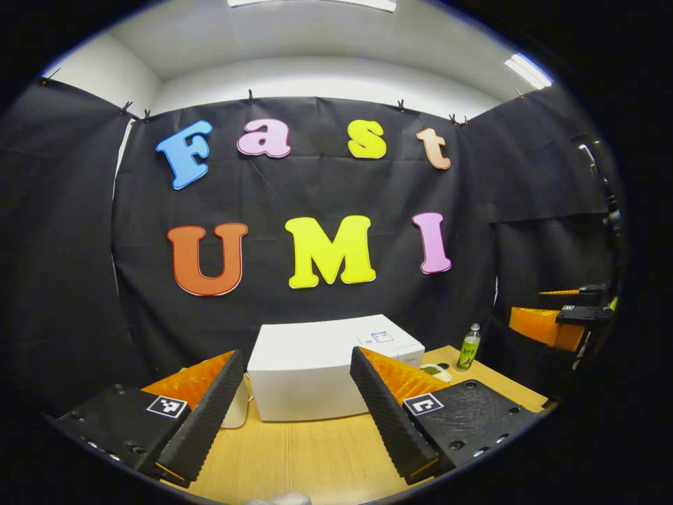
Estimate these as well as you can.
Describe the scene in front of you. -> Your gripper's two orange and black fingers reach over a wooden table with a white item and a few smaller things on it. Behind the table hangs a dark curtain decorated with large colorful letters. Ceiling lights are visible above.
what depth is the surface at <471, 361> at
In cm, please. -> 60.0
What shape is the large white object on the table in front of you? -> A rectangular box
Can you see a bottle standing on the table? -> Yes, there is a bottle standing on the right side of the table.
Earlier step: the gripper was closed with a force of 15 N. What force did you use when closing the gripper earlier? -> 15 N
